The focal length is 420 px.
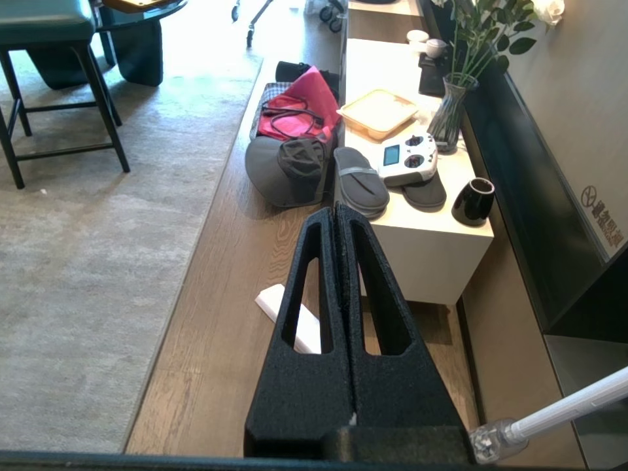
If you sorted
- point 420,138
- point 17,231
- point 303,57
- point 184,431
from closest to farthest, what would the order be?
point 184,431 → point 420,138 → point 17,231 → point 303,57

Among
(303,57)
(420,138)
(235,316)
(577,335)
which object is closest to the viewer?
(577,335)

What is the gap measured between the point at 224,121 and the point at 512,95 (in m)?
1.284

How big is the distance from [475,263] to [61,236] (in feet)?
4.360

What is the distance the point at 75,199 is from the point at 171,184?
351 millimetres

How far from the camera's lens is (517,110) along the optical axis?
1.134 metres

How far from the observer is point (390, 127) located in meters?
1.262

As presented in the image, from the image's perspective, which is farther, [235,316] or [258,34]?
[258,34]

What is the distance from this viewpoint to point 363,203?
102.2cm

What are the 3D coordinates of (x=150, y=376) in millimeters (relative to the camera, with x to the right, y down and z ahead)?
(-442, 378, 1114)

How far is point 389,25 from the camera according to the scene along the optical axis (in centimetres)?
196.0

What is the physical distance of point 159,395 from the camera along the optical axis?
42.57 inches

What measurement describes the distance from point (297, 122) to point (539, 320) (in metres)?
1.187

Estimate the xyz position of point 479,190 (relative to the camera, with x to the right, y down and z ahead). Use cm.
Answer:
(40.9, -11.4, 106.2)

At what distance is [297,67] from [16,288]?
1752mm

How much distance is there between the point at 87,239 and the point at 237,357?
0.691m

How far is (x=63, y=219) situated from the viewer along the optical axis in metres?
1.471

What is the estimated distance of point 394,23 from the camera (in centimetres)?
197.7

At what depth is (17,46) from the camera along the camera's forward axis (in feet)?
4.079

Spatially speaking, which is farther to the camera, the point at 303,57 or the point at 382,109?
the point at 303,57

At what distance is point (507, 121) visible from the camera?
3.855 feet

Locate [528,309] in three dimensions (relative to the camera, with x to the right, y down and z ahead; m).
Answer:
(0.479, 0.167, 0.959)
